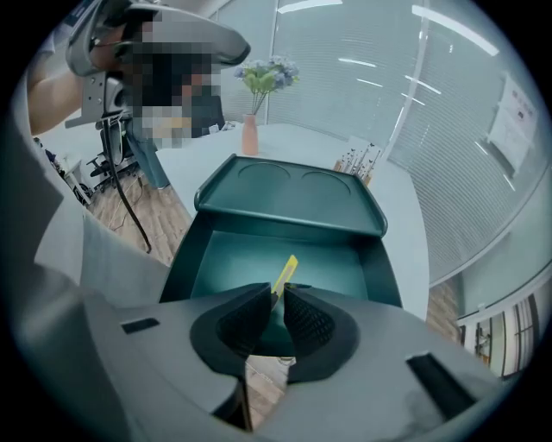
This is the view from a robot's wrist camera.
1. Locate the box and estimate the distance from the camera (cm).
<258, 258>, 18 cm
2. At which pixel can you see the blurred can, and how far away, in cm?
No blurred can in view.
